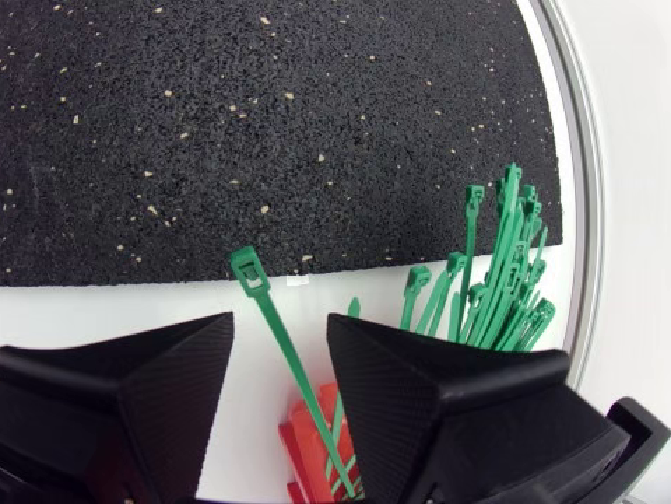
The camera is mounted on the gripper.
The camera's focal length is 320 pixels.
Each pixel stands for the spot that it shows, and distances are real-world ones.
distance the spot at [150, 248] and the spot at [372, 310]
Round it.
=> About 15 centimeters.
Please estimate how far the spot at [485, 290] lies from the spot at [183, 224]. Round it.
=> About 16 centimeters.
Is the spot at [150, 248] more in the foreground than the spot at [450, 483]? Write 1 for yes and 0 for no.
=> 0
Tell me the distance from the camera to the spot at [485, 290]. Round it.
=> About 14 centimeters.
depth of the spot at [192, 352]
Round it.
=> About 8 centimeters.
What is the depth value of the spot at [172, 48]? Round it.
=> About 14 centimeters.
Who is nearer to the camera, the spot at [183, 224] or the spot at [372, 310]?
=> The spot at [183, 224].
